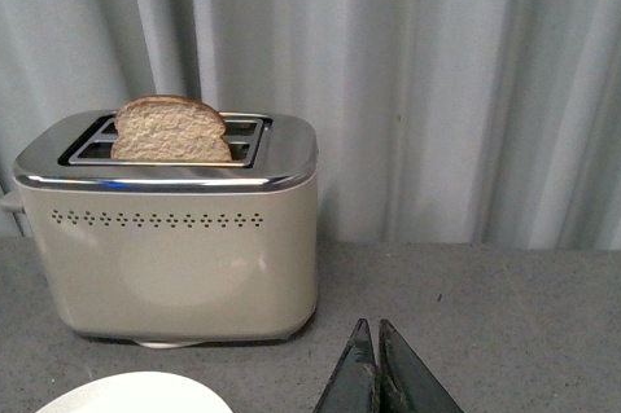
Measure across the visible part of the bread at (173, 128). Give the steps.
Actual size ~ 9.1 cm
Opposite edges: (116, 127), (225, 129)
Apparent size = sqrt((225 - 116)**2 + (129 - 127)**2) = 109 px
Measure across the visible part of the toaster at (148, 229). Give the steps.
Actual size ~ 23.5 cm
Opposite edges: (31, 229), (315, 229)
Apparent size = 315 - 31 = 284 px
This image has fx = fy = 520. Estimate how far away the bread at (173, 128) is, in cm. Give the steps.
Depth = focal length * actual size / apparent size = 520 * 9.1 / 109 = 43.4 cm
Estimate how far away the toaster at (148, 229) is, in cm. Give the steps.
Depth = focal length * actual size / apparent size = 520 * 23.5 / 284 = 43.0 cm
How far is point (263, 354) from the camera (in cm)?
48.6
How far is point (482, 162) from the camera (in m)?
0.606
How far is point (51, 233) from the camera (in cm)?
41.9
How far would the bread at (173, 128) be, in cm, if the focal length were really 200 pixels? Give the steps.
Depth = focal length * actual size / apparent size = 200 * 9.1 / 109 = 16.7 cm
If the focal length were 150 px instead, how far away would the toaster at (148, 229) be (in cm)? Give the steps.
Depth = focal length * actual size / apparent size = 150 * 23.5 / 284 = 12.4 cm
